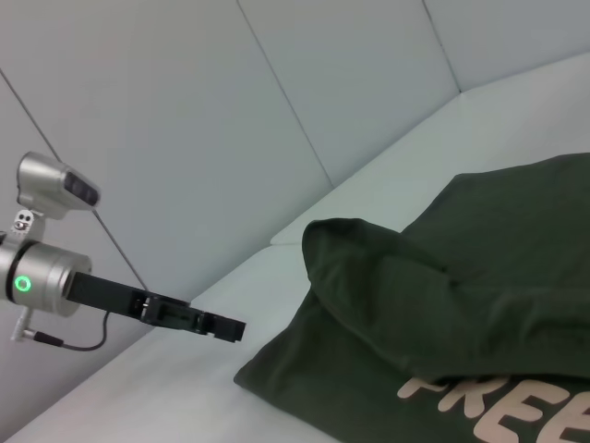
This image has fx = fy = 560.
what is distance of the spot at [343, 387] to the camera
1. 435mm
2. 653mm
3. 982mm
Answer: 1
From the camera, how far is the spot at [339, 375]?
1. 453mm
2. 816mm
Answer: 1
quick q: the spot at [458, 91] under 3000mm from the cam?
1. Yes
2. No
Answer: 1
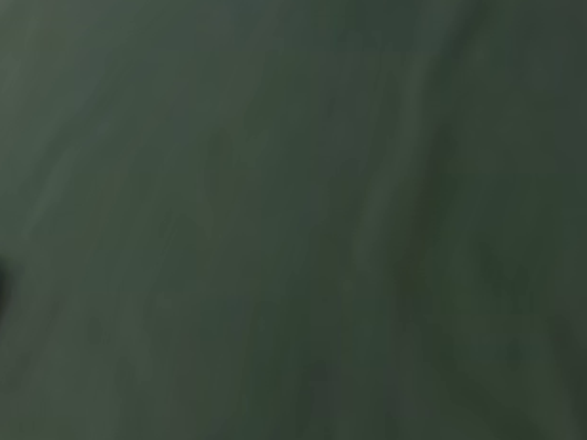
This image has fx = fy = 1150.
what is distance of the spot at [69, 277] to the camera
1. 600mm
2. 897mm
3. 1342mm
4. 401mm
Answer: 4
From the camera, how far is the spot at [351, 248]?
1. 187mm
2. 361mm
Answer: 2
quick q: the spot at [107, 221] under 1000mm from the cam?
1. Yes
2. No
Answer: 1
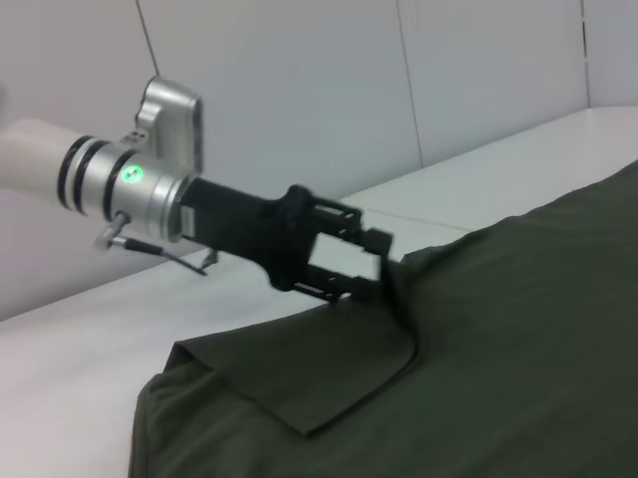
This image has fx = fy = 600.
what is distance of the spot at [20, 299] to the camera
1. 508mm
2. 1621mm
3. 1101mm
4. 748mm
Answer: 4
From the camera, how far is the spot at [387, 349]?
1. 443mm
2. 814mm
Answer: 1
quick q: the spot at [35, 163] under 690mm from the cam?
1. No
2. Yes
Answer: 2
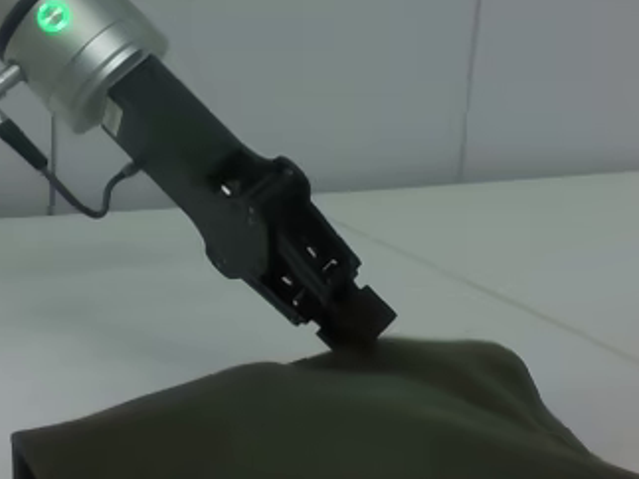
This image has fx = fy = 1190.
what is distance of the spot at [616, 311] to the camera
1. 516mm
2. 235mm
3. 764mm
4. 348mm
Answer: 3
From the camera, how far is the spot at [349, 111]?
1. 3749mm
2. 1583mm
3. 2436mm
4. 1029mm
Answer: 4
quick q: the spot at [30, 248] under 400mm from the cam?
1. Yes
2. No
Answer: 2
